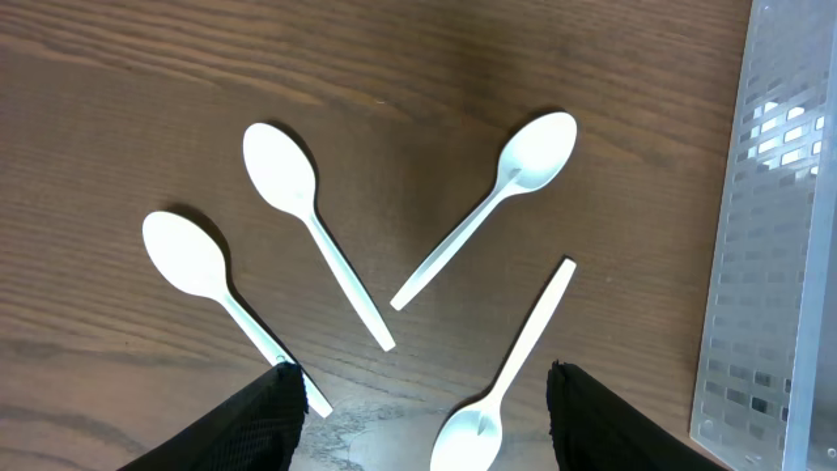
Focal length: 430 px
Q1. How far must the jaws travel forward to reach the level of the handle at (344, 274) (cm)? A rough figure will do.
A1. 17 centimeters

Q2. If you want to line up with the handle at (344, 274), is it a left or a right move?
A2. left

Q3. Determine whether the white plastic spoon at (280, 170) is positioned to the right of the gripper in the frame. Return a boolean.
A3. false

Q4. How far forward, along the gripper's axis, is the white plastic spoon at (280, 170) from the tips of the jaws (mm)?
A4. 194 millimeters

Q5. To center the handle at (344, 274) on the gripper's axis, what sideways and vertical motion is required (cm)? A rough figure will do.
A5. left 5 centimeters, down 7 centimeters

